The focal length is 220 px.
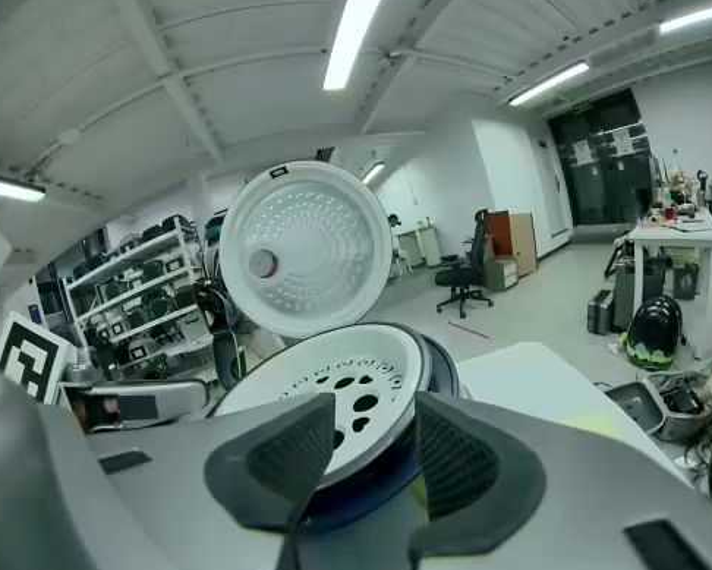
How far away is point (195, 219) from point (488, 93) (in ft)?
15.326

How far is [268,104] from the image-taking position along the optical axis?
204.0 cm

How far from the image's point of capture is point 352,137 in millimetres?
2971

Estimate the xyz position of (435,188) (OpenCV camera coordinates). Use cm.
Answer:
(138.7, -171.1, 355.8)

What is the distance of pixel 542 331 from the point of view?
1.472 meters

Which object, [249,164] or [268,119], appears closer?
[268,119]

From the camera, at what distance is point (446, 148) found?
3.017m

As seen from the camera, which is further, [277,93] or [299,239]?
[277,93]

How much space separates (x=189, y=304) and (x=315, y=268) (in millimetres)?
2639

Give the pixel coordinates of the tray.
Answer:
[343, 383]

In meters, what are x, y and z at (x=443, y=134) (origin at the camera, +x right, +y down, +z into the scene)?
(1.347, -2.404, 2.945)

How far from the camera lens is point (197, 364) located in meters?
2.713

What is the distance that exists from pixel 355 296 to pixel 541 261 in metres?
4.040

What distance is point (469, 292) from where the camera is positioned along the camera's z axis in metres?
2.428

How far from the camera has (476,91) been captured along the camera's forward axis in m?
2.394

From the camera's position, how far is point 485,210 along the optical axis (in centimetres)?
216.0

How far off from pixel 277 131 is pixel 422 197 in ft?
8.980

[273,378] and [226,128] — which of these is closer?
[273,378]
